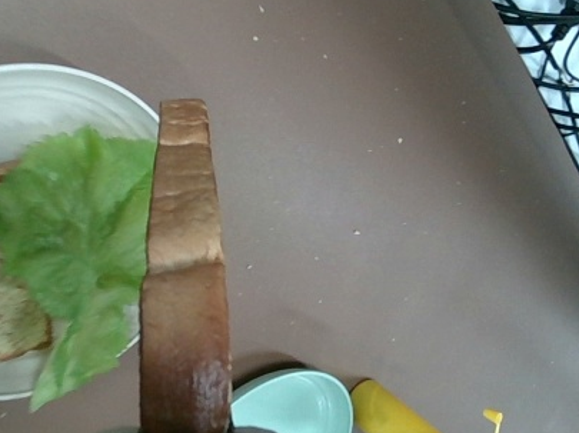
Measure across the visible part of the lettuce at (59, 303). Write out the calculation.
Real size ~ 14.8 cm
Endpoints: (50, 401), (75, 132)
Size in the image = sqrt((75 - 50)**2 + (401 - 132)**2) = 270 px
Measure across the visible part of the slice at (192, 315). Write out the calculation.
Real size ~ 1.9 cm
Endpoints: (140, 315), (229, 315)
Size in the image = 229 - 140 = 89 px
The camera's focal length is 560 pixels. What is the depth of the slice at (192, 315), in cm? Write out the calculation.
Depth = focal length * real size / size in the image = 560 * 1.9 / 89 = 12.0 cm
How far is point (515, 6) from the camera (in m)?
0.50
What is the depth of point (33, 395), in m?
0.31
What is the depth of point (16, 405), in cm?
36.6
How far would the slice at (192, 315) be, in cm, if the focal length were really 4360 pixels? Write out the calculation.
Depth = focal length * real size / size in the image = 4360 * 1.9 / 89 = 93.1 cm
